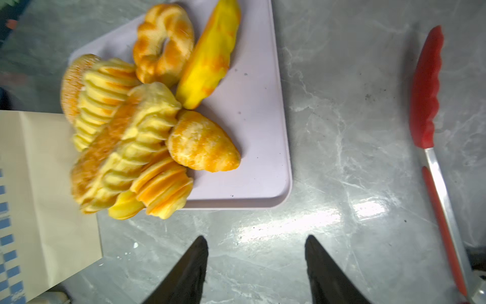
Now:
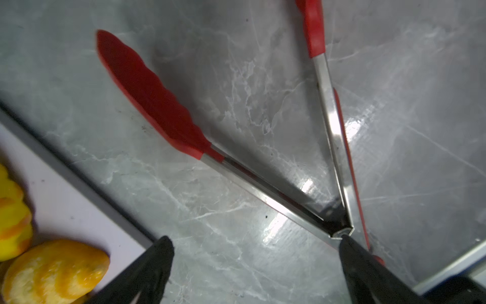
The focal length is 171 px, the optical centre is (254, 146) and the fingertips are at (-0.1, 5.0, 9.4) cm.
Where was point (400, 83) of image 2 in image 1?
out of view
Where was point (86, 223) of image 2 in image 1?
[247, 125]
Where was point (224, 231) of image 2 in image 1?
[356, 207]
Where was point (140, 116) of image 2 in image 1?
[374, 88]
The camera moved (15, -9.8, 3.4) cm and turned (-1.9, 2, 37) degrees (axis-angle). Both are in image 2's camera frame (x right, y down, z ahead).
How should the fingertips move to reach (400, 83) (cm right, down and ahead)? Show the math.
Same point in image 1: out of view, so can't triangulate
Estimated depth: about 10.6 cm
Right of the camera: about 9.1 cm
Down from the camera: about -3.7 cm
Offset = (right, down, depth) - fingertips = (9.1, -3.7, 10.6) - (-0.1, 5.0, 9.4) = (9.2, -8.7, 1.2) cm
Between the fingers? no
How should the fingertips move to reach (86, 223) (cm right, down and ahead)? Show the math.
Same point in image 1: (247, 125)
Lens distortion: small
Corrected for the turn = (247, 125) rotated by (1.9, -2, -37) degrees = (228, 130)
Disparity in x = 228 - 86 = 142 px
Pixels from centre = 228 - 254 = -26 px
Depth = (focal length * move right - pixels from centre * move ahead) / disparity = (171 * 15 - (-26) * 3.4) / 142 = (2565 - (-88.4)) / 142 = 2653.4 / 142 = 18.7 cm
Right of the camera: about -18.4 cm
Down from the camera: about 7.9 cm
Offset = (right, down, depth) - fingertips = (-18.4, 7.9, 18.7) - (-0.1, 5.0, 9.4) = (-18.3, 2.9, 9.3) cm
Between the fingers? no
